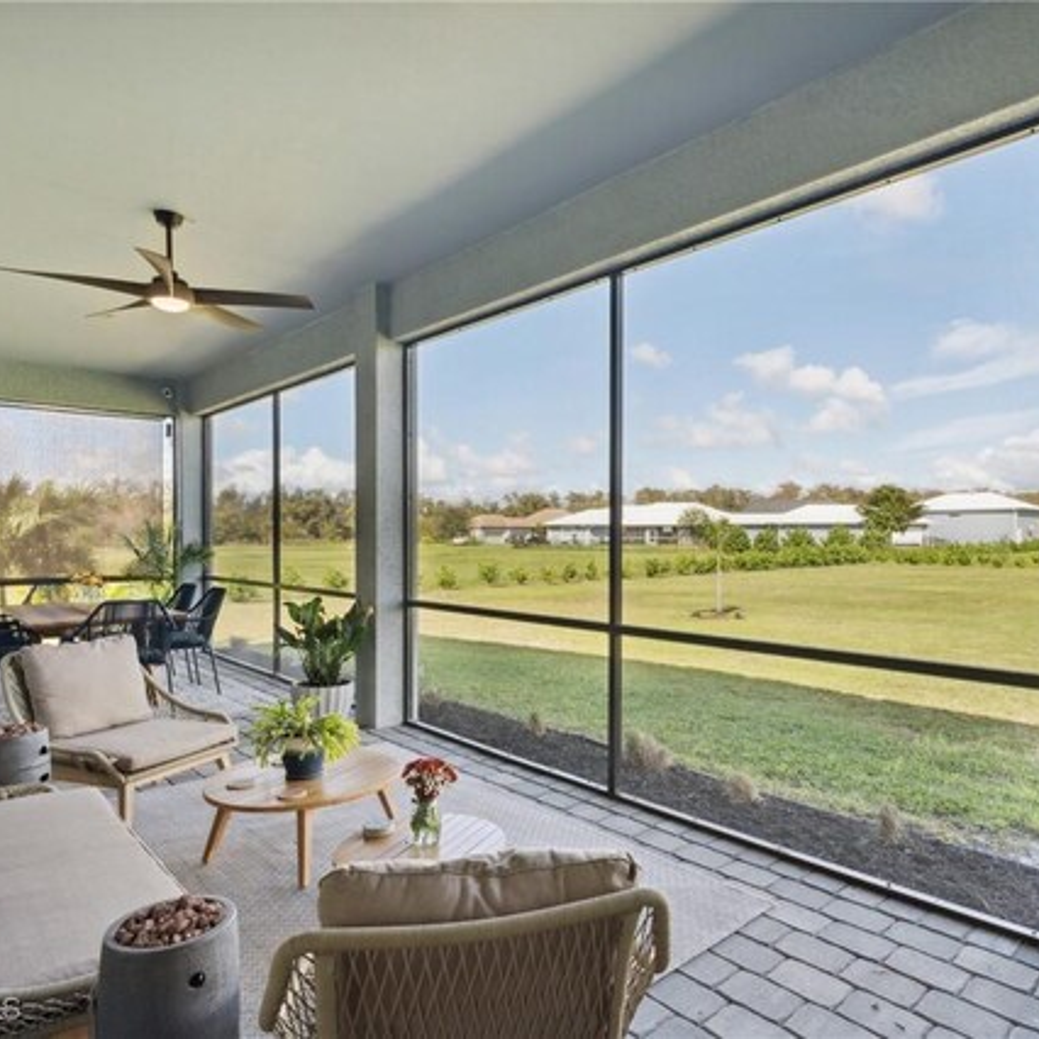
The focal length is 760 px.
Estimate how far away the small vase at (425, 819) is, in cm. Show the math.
Endpoints: (425, 795), (425, 852)
Physical size ≈ 19.7 cm
Size in pixels = 852 - 795 = 57 px
Distance = focal length * physical size / size in pixels = 760 * 19.7 / 57 = 262.7 cm
